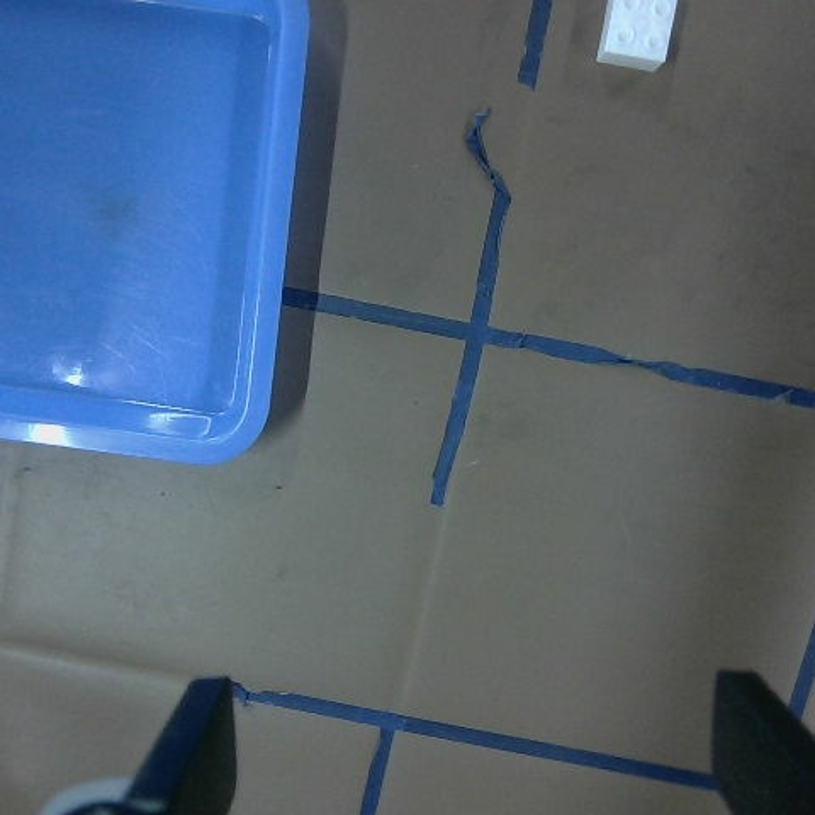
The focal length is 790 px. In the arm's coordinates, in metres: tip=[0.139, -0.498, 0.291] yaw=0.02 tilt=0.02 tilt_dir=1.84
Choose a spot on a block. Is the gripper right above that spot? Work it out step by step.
Block: pixel (635, 38)
Spot straight below the gripper: (436, 463)
Error right in the image ≈ 0.104 m
Error up in the image ≈ 0.219 m
Image right, in the arm's axes = (cos(yaw), sin(yaw)) = (cos(0.02), sin(0.02)) = (1.000, 0.020)
Image up, in the arm's axes = (-sin(yaw), cos(yaw)) = (-0.020, 1.000)
Move = error right · image right + error up · image up = 0.104 · (1.000, 0.020) + 0.219 · (-0.020, 1.000) = (0.100, 0.221) m
Goal = tip + move = (0.139, -0.498) + (0.100, 0.221) = (0.239, -0.277) m
Distance to move = √(0.100² + 0.221²) = 0.243 m
Lined up (within 0.02 m)? 0.243 ≥ 0.02, so no
